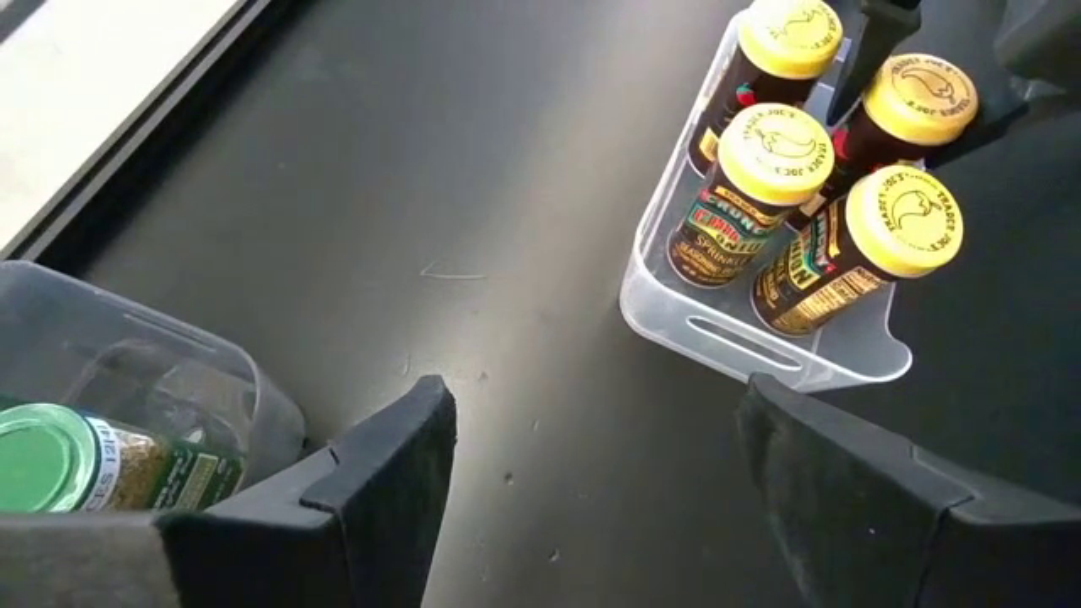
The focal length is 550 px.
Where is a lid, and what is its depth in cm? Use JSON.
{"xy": [902, 213], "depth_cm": 23.2}
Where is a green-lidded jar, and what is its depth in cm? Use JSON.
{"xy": [85, 463], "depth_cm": 17.5}
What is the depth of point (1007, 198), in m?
0.383
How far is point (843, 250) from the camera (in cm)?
24.7
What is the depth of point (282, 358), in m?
0.307
